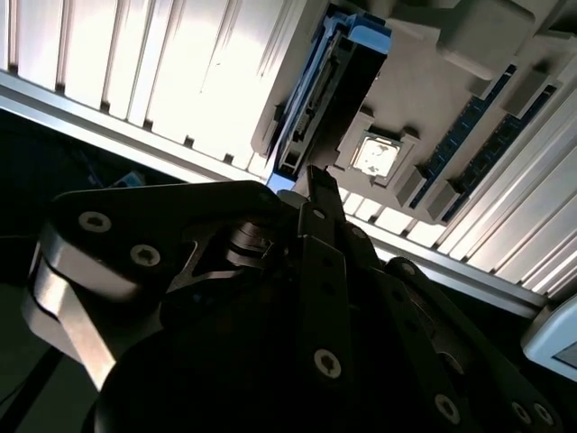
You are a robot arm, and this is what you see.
point (x=343, y=274) depth - 9 cm
point (x=309, y=314) observed depth - 7 cm
point (x=312, y=268) ↔ point (x=425, y=189) distance - 26 cm
camera-nearest of point (x=312, y=268) and point (x=470, y=112) - point (x=312, y=268)
